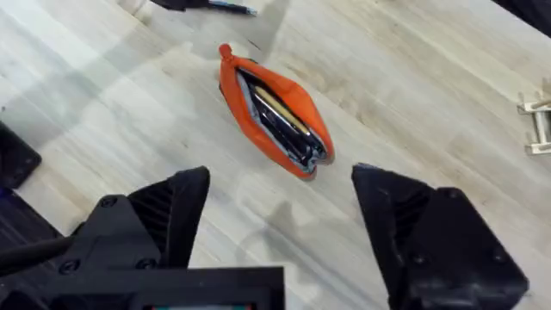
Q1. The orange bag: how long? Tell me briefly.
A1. 8.4 in, roughly.

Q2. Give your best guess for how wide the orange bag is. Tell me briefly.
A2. About 4.5 in across.

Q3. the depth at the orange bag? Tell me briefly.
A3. Roughly 19.4 in from the viewpoint.

